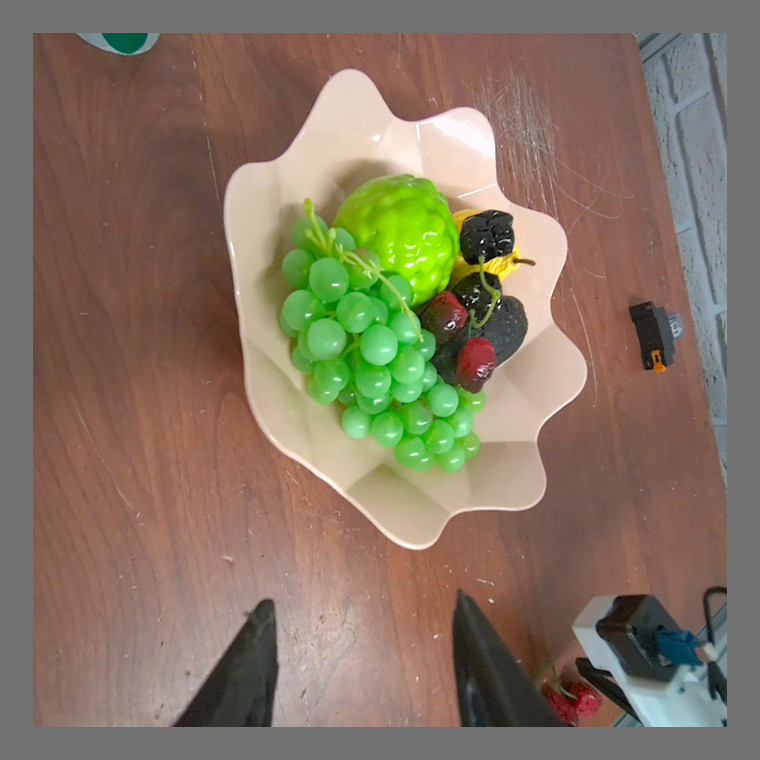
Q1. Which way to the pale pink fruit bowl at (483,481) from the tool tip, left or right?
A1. right

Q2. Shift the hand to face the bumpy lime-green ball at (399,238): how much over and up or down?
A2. right 1.9 cm and up 6.4 cm

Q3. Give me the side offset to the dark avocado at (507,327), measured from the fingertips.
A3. right 9.6 cm

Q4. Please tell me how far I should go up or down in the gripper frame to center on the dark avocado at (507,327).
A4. up 0.8 cm

